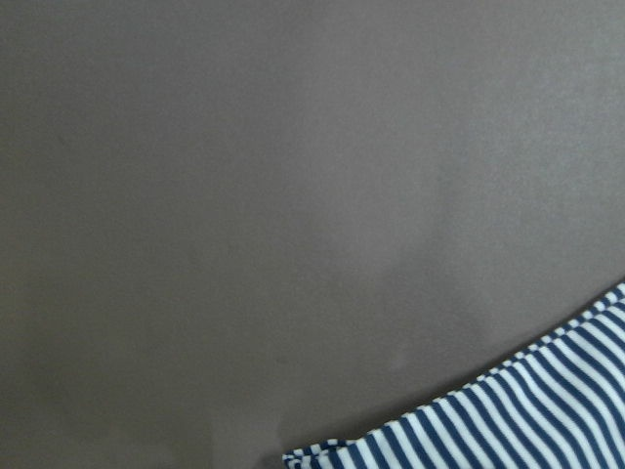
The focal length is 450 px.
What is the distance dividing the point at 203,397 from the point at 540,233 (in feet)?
0.456

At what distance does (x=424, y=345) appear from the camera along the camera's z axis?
167 mm

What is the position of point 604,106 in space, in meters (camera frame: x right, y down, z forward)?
(0.115, -0.052, 0.179)

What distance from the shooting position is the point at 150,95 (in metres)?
0.166

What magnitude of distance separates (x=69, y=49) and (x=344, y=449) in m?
0.174

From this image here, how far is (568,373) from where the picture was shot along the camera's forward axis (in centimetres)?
16.6

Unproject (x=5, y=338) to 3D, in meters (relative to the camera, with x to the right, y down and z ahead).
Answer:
(-0.107, 0.035, 0.157)

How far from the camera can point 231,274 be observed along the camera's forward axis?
0.538ft

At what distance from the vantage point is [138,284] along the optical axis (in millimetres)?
161

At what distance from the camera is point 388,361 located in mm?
166

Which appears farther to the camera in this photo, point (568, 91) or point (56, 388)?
point (568, 91)

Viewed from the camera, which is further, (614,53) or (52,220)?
(614,53)

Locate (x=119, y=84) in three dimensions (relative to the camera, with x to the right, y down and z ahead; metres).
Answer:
(-0.070, -0.056, 0.165)

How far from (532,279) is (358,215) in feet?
0.232

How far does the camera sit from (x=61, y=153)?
0.162m

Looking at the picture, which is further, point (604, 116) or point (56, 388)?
point (604, 116)

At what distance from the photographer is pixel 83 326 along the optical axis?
0.159 m

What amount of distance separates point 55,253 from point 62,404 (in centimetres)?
5.2

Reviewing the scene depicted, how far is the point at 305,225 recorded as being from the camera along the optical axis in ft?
0.548

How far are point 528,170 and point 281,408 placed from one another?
12.9 cm

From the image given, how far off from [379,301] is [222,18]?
0.121 metres
